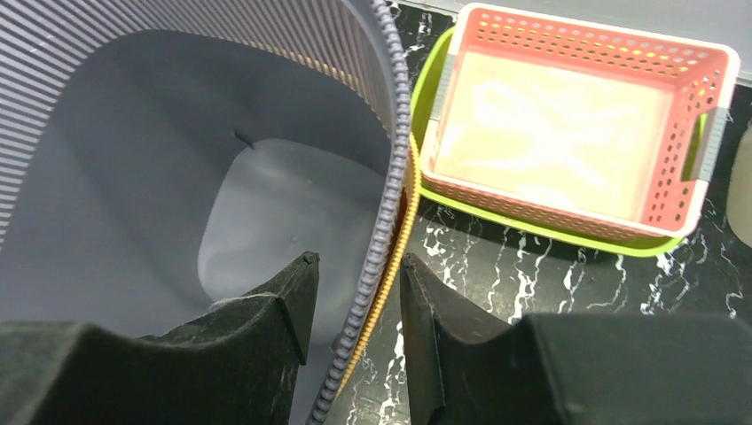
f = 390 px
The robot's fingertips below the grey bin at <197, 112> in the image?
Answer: Yes.
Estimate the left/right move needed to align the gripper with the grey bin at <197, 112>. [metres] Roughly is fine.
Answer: Around 0.14 m to the left.
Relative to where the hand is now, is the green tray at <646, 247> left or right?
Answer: I'd say right.
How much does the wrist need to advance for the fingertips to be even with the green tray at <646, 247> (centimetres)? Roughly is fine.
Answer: Close to 17 cm.
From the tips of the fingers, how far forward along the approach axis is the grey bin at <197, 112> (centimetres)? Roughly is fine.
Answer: The grey bin at <197, 112> is 20 cm ahead.
